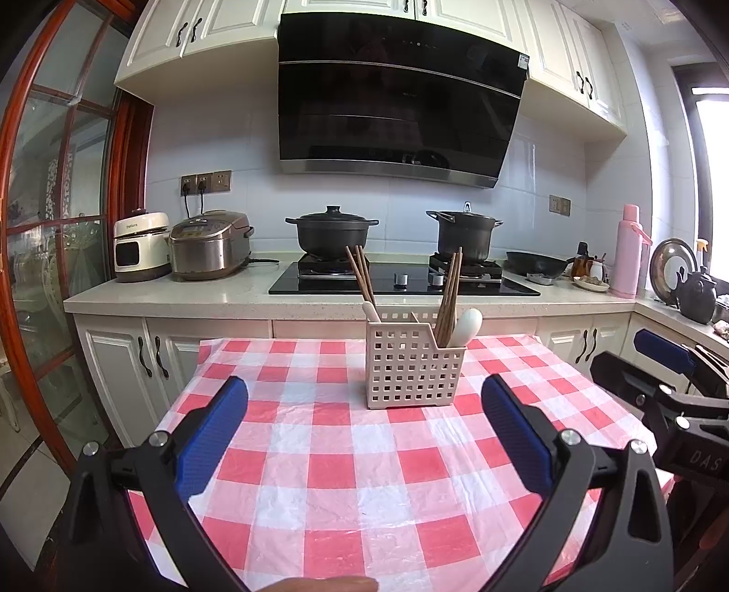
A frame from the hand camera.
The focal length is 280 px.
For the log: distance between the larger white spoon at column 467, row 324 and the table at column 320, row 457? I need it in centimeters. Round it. 27cm.
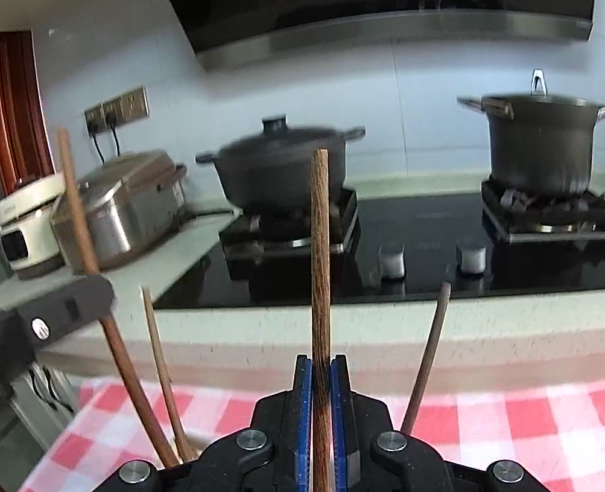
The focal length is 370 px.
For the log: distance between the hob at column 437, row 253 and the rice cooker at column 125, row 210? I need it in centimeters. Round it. 60cm.
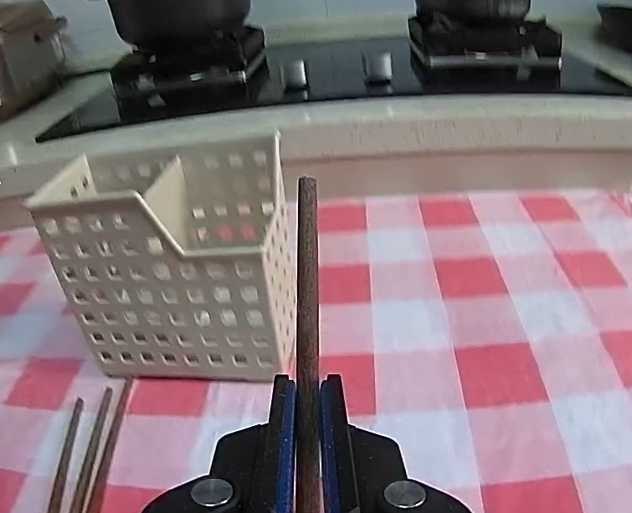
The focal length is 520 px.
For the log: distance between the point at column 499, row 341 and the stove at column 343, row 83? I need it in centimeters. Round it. 40cm.
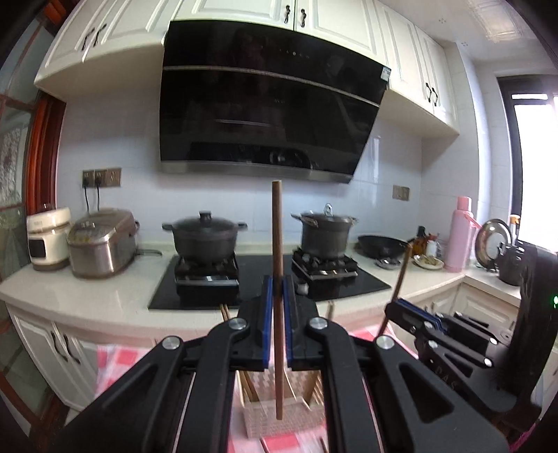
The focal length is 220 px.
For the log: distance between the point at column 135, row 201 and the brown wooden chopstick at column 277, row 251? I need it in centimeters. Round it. 101cm.
